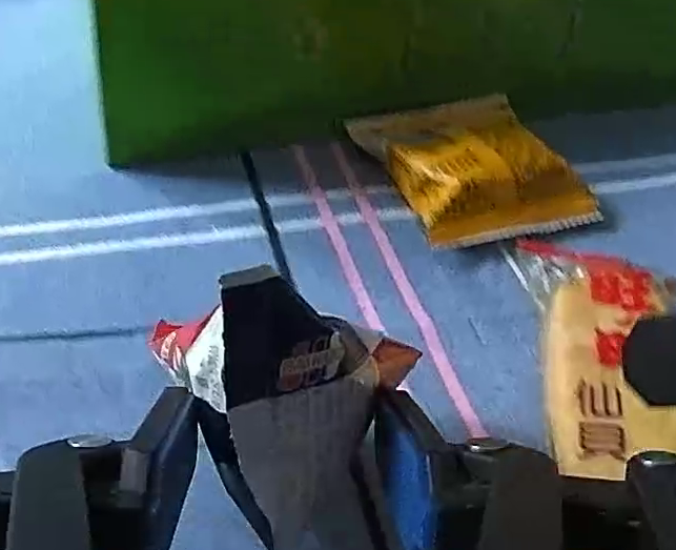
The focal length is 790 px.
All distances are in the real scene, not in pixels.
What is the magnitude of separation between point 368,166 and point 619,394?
13.4cm

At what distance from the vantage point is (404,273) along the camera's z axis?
0.243 meters

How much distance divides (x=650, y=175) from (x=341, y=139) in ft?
0.411

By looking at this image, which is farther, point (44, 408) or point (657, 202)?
point (657, 202)

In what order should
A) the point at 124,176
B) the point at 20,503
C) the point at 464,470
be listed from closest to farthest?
1. the point at 20,503
2. the point at 464,470
3. the point at 124,176

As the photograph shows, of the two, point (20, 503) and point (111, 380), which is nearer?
point (20, 503)

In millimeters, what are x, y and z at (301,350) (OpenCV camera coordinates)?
(-6, 13, 131)

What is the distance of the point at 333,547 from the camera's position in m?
0.174

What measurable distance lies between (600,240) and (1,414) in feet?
0.654

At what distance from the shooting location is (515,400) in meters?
0.210

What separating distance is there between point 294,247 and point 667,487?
6.72 inches

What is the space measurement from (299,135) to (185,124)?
44 mm

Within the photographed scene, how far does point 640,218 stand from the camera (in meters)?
0.276

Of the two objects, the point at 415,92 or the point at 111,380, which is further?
the point at 415,92

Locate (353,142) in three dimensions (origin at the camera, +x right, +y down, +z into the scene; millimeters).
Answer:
(6, -50, 293)

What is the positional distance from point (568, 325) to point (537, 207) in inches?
2.84

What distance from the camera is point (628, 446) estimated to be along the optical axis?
173 mm

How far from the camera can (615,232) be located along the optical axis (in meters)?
0.268

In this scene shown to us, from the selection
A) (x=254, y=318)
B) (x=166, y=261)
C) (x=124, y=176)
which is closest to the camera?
(x=254, y=318)

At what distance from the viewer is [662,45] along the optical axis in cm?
32.1

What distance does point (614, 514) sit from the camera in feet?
0.301

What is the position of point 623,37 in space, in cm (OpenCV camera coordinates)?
(12.3, -9.9, 31.0)

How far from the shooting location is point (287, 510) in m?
0.137
